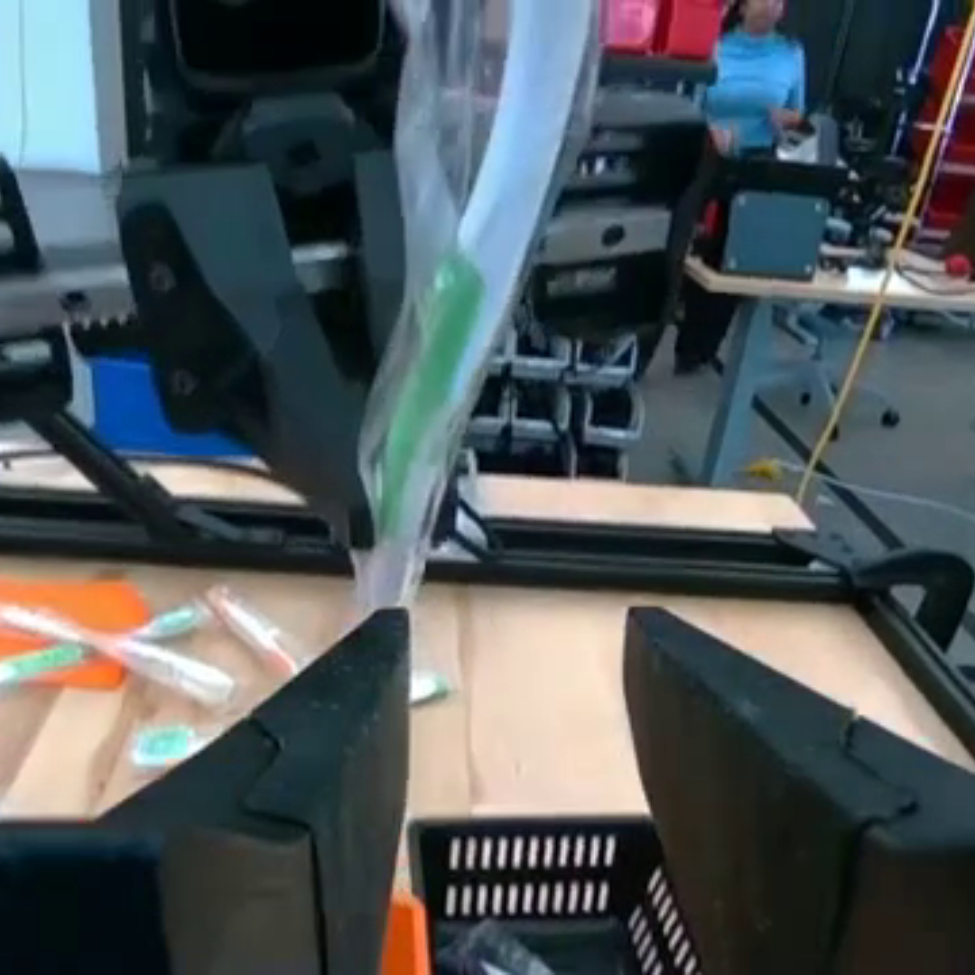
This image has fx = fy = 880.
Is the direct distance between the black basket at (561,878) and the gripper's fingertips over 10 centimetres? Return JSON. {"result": true}
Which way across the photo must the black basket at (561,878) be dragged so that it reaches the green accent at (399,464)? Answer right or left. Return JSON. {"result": "left"}
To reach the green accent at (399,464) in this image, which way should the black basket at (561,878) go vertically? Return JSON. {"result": "up"}
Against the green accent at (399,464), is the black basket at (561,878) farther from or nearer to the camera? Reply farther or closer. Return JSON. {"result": "farther"}
